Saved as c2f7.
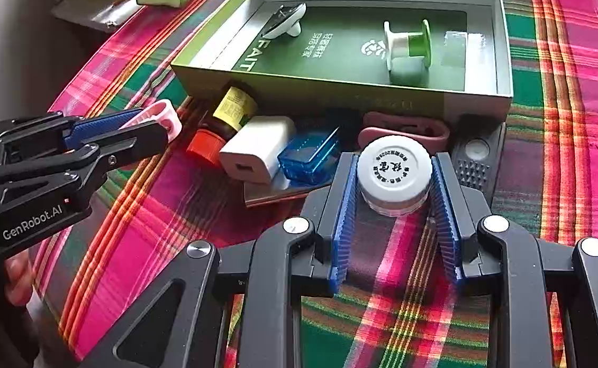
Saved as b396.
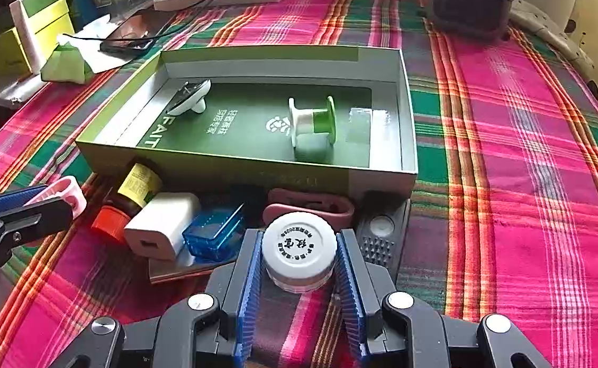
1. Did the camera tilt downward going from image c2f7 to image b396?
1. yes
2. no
2. no
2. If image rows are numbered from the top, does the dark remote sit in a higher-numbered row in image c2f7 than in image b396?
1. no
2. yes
1. no
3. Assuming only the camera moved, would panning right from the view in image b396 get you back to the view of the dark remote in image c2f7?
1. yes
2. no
2. no
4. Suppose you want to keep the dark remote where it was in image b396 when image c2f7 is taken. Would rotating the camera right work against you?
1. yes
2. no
2. no
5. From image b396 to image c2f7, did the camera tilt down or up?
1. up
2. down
2. down
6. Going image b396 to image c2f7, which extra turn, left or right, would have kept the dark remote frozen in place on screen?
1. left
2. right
2. right
